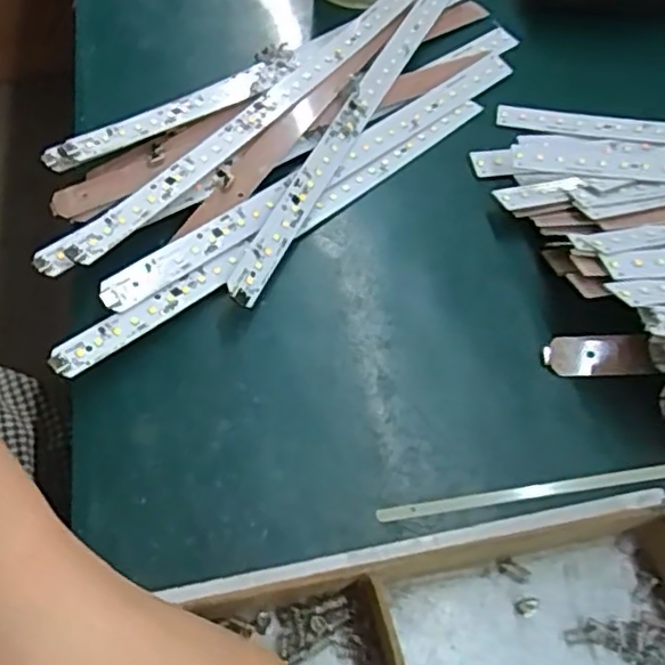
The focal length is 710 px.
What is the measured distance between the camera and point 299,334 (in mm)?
352

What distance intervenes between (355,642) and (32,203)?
1.145m

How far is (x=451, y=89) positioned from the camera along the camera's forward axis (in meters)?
0.435

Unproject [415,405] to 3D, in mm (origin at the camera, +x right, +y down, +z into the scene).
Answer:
(35, 32, 338)

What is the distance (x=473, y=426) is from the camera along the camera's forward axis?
0.335 m

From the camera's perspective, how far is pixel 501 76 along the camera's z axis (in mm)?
451

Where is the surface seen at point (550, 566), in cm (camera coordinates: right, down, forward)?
(8.1, 8.9, 30.5)

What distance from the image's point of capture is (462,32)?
46.9 cm

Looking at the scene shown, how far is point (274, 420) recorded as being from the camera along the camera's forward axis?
327 mm

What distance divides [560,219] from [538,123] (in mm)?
80

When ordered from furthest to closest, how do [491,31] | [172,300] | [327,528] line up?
[491,31] > [172,300] > [327,528]

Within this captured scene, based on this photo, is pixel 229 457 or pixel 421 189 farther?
pixel 421 189

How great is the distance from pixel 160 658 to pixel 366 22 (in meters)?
0.386

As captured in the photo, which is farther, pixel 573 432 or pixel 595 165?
pixel 595 165

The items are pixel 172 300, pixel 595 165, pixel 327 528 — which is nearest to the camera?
pixel 327 528

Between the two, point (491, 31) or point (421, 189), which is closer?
point (421, 189)

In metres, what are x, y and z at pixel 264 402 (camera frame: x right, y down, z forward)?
(-0.033, 0.031, 0.331)

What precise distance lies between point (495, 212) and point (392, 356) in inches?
4.21

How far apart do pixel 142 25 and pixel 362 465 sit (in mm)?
313

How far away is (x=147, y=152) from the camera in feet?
1.249

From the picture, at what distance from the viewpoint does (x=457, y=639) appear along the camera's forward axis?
28.8 centimetres

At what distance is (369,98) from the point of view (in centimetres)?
41.4

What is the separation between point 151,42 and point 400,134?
16.7 cm
